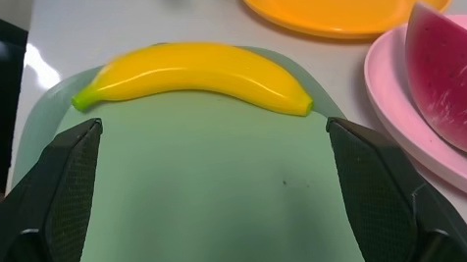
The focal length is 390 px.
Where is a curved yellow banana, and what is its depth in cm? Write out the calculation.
Pixel: (231, 70)
Edge pixels: (98, 76), (296, 79)
Size in pixels = √((296 − 98)² + (79 − 76)²) = 198 px
Real size ≈ 14.0 cm
Distance = focal length × real size / size in pixels = 390 × 14.0 / 198 = 27.6 cm
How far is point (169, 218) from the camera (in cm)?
21.0
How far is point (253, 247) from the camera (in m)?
0.193
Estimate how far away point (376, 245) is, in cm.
9.4
